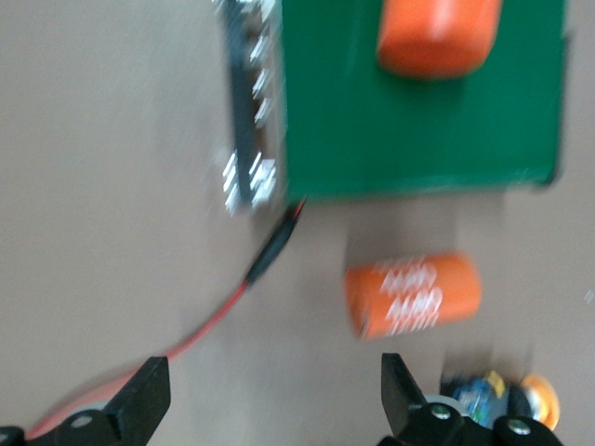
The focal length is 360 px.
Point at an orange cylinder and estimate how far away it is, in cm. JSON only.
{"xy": [430, 39], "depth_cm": 15.2}
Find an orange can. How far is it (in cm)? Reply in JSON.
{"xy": [407, 295], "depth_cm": 22.6}
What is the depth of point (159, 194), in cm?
23.7
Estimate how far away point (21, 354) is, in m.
0.239
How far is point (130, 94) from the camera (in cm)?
22.6
